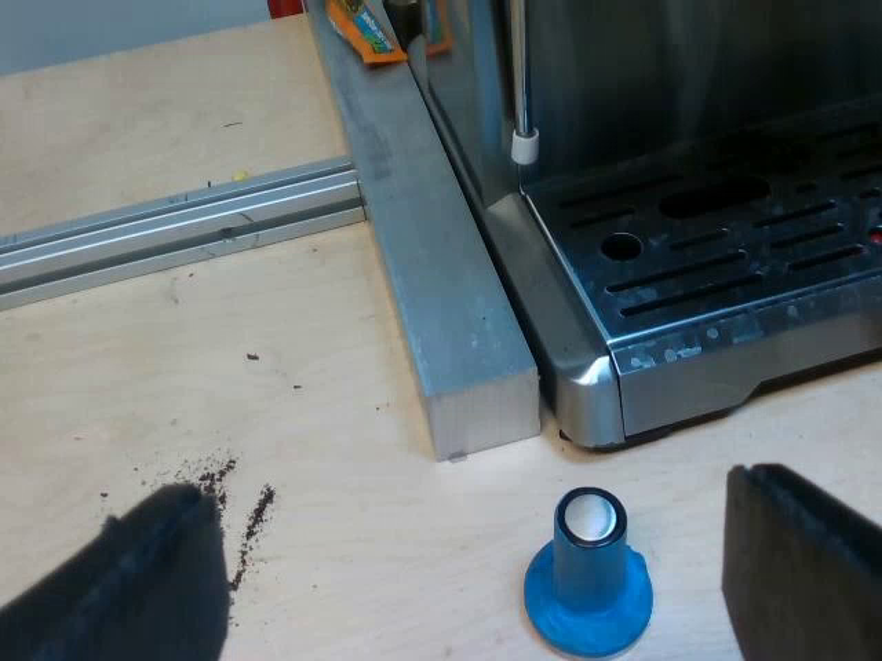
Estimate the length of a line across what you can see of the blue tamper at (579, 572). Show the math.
True size ≈ 4.8 cm
Edges: (525, 572), (648, 572)
Size in pixels = 648 - 525 = 123 px
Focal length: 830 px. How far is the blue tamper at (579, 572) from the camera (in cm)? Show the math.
Distance from the camera = focal length * true size / size in pixels = 830 * 4.8 / 123 = 32.4 cm
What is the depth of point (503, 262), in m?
0.403
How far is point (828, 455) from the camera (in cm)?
37.4
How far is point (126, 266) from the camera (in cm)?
49.5
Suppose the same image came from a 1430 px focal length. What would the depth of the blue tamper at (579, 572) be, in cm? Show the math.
Distance from the camera = focal length * true size / size in pixels = 1430 * 4.8 / 123 = 55.8 cm
